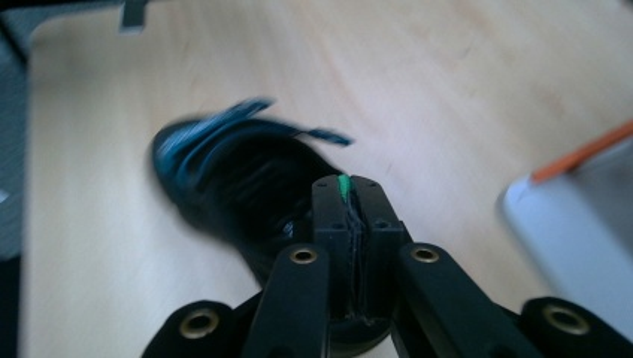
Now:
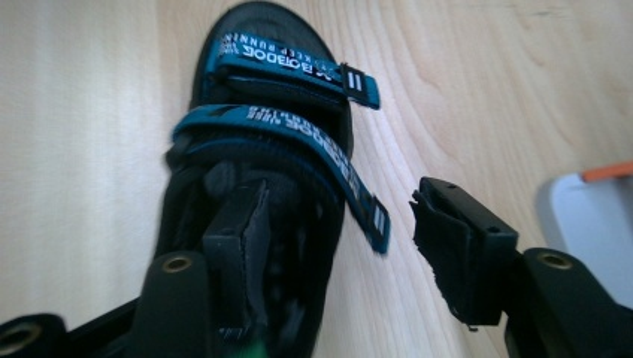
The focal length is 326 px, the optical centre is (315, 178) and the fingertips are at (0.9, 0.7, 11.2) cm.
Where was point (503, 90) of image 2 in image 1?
[444, 123]
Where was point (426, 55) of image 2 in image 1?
[368, 113]
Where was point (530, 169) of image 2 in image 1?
[486, 181]
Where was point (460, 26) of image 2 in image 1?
[393, 83]
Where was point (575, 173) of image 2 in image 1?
[527, 176]
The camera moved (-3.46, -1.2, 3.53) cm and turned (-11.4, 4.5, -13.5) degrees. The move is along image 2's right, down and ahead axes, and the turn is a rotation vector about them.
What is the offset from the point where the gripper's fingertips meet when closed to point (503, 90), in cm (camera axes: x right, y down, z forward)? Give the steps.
Match in image 1: (444, 123)
Lens distortion: small
Corrected for the turn = (444, 123) rotated by (11.4, -4.5, 13.5) degrees = (437, 86)
Shift in x = 437 - 503 = -66 px
Pixels from centre = 437 - 315 = 122 px
Depth = (focal length * move right - pixels from centre * move ahead) / shift = (326 * (-3.46) - 122 * 3.53) / (-66) = (-1127.96 - 430.66) / (-66) = -1558.62 / (-66) = 23.6 cm
Right of the camera: about 13.7 cm
Down from the camera: about -6.5 cm
Offset = (right, down, depth) - fingertips = (13.7, -6.5, 23.6) - (0.9, 0.7, 11.2) = (12.8, -7.2, 12.4) cm
Would closing now pinch that exact spot? no
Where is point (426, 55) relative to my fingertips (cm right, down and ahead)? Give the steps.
Match in image 1: (368, 113)
Lens distortion: small
Corrected for the turn = (368, 113) rotated by (11.4, -4.5, 13.5) degrees = (367, 56)
Shift in x = 367 - 426 = -59 px
Pixels from centre = 367 - 315 = 52 px
Depth = (focal length * move right - pixels from centre * move ahead) / shift = (326 * (-3.46) - 52 * 3.53) / (-59) = (-1127.96 - 183.56) / (-59) = -1311.52 / (-59) = 22.2 cm
Right of the camera = (x - centre x) * depth / focal length = (426 - 315) * 22.2 / 326 = 7.6 cm
Down from the camera = (y - centre y) * depth / focal length = (55 - 178) * 22.2 / 326 = -8.4 cm
Offset = (right, down, depth) - fingertips = (7.6, -8.4, 22.2) - (0.9, 0.7, 11.2) = (6.7, -9.1, 11.0) cm
Would closing now pinch that exact spot? no
